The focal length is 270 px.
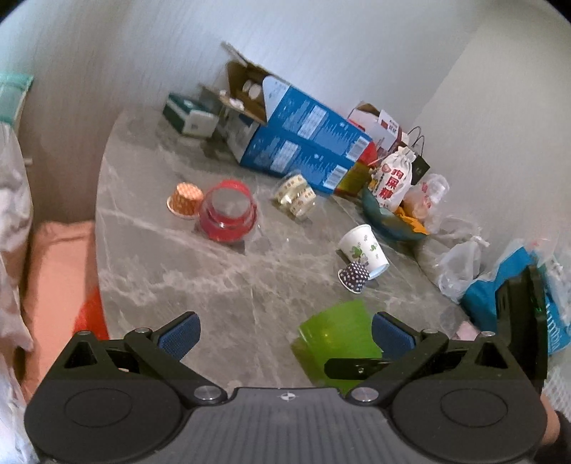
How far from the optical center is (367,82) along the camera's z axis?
77.4cm

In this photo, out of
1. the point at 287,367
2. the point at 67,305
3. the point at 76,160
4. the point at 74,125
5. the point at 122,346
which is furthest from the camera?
the point at 76,160

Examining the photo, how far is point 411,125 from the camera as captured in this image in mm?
1037

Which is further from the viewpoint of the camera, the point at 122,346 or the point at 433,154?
the point at 433,154

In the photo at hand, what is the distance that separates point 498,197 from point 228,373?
1093mm

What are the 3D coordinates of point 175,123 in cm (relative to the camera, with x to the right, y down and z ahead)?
(-24.9, -29.6, 51.8)

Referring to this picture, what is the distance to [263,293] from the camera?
291 millimetres

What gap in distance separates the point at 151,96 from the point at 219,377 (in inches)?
25.90

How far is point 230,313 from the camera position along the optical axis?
0.810 feet

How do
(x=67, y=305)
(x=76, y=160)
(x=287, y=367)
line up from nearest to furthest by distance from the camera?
(x=287, y=367), (x=67, y=305), (x=76, y=160)

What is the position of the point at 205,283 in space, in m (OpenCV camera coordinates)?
(-0.080, 0.029, 0.257)

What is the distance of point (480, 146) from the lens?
813mm

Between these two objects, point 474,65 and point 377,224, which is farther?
point 474,65

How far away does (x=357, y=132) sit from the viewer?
0.60 m

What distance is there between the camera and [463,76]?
81.3 cm

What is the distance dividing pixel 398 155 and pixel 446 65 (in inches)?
29.75

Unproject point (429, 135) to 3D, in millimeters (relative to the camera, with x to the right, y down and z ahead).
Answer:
(645, -530, 980)

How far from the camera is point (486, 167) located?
803 mm

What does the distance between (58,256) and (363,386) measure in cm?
69.3

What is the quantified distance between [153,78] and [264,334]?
2.091 ft

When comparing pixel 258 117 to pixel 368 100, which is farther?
pixel 368 100

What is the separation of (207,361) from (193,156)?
15.40 inches

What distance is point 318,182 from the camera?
2.201 ft
